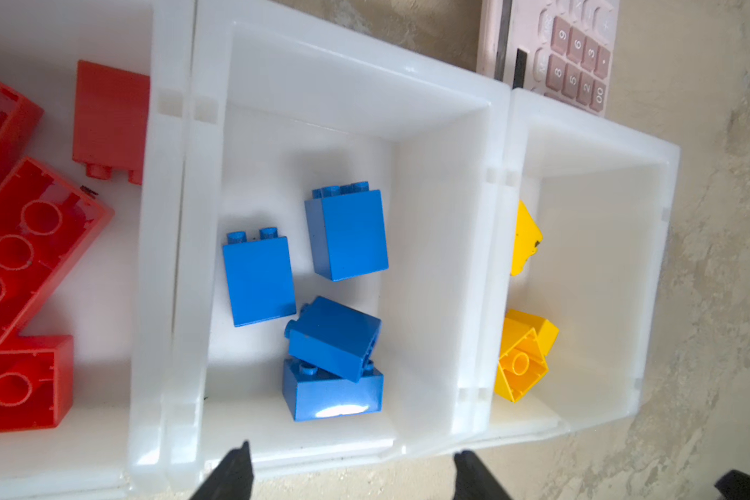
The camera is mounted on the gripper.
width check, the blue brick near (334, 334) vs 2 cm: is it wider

Yes.

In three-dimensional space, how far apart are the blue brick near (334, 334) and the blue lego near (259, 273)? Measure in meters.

About 0.046 m.

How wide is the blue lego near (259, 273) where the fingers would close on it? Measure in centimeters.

About 3.1 cm.

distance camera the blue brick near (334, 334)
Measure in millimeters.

About 176 mm.

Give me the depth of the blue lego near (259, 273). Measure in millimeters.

About 178 mm.

